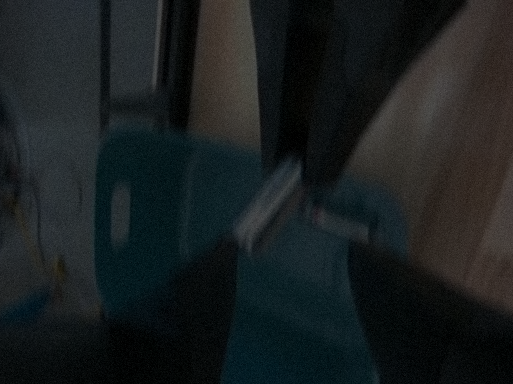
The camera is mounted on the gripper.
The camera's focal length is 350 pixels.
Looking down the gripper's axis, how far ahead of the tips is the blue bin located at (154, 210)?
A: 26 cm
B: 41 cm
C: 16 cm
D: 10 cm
C: 16 cm
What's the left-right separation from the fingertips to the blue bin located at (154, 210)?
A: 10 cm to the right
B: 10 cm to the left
B: 10 cm to the left
